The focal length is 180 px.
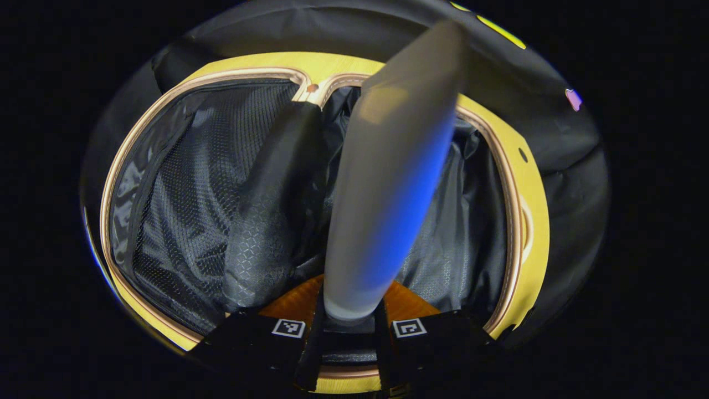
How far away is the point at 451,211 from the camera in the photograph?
17.9cm

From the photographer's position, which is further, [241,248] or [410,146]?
[241,248]

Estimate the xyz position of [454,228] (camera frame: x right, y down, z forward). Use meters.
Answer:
(0.113, 0.034, 0.173)

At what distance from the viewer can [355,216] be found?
6.1cm

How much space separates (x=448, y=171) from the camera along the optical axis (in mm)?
193

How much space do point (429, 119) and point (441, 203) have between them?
0.525 feet

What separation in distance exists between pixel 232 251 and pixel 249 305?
37 mm

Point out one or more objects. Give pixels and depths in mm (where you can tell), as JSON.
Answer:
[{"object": "yellow bench", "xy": [534, 221]}, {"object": "suitcase", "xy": [183, 183]}, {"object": "tall pale tube", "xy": [388, 183], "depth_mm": 52}]

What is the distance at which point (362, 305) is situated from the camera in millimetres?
83

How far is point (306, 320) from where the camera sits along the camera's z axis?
0.07 meters

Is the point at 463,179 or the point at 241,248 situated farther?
the point at 463,179

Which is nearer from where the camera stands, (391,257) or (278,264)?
(391,257)

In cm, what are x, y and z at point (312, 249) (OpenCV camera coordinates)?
(-3.2, 4.2, 13.0)

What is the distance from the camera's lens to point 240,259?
0.262ft

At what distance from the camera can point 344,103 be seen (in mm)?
165

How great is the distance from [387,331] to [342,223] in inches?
2.59

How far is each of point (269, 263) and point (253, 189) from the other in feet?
0.17

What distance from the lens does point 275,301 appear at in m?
0.08
